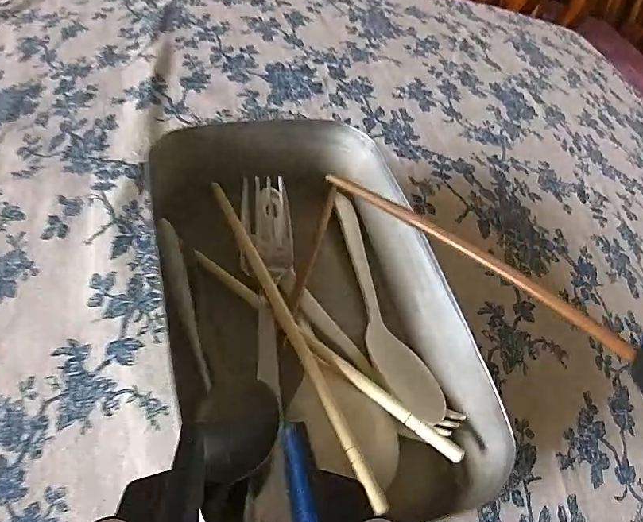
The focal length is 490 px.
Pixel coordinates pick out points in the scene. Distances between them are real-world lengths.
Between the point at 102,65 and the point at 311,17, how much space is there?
0.23m

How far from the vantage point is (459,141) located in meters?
0.38

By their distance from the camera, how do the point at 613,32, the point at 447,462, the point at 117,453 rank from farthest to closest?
the point at 613,32 → the point at 447,462 → the point at 117,453

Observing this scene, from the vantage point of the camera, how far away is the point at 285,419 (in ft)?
0.64

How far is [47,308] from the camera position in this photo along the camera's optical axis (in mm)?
221

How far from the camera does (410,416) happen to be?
190mm

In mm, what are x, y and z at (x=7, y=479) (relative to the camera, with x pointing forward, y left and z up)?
(164, 134, -93)

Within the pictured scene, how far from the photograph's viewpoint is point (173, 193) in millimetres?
251

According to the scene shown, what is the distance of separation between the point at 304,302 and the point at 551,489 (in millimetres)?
164

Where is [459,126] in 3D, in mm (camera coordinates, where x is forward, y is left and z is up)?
(395, -119, 115)

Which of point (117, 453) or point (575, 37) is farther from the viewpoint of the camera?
point (575, 37)

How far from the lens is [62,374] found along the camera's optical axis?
0.20 m

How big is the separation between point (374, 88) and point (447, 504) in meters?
0.33

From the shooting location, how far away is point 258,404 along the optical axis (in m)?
0.19

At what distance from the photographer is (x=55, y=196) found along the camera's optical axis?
26.7 cm

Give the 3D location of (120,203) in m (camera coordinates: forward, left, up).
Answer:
(0.270, 0.117, 0.036)

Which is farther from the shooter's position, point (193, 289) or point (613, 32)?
point (613, 32)

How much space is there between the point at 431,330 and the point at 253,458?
103 millimetres

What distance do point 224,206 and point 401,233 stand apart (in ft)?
0.31

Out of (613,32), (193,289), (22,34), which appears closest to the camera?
(193,289)

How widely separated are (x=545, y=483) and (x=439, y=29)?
504mm

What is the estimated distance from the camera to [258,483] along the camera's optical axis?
0.18 meters
